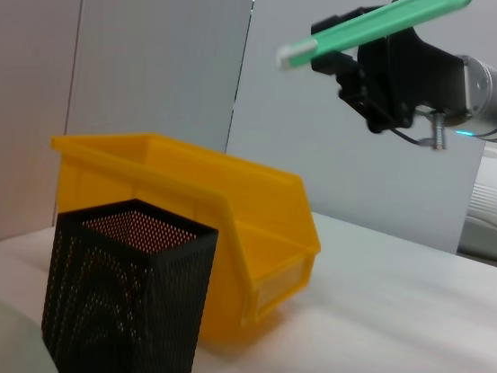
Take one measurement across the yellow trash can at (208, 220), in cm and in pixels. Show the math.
Physical size ≈ 23.3 cm
Endpoints: (112, 134), (291, 294)
Size in pixels = √((291 - 112)² + (294 - 134)²) = 240 px
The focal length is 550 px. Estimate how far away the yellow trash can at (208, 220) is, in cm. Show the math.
Distance from the camera = focal length × physical size / size in pixels = 550 × 23.3 / 240 = 53.4 cm
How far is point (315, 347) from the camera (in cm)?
45.7
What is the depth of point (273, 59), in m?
0.927
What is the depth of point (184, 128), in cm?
82.6
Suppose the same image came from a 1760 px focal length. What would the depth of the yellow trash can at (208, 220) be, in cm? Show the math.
Distance from the camera = focal length × physical size / size in pixels = 1760 × 23.3 / 240 = 170.9 cm
